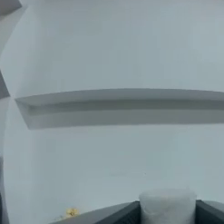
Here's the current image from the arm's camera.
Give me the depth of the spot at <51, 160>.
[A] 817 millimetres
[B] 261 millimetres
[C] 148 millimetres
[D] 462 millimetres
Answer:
A
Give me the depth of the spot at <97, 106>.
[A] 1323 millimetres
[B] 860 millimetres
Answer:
B
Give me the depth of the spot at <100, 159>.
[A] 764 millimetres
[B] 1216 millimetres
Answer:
A
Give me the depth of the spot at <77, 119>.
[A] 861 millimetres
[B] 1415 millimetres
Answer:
A
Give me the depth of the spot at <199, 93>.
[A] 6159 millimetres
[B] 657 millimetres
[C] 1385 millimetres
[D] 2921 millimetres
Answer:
B
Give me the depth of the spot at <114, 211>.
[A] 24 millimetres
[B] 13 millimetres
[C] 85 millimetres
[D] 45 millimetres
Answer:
C
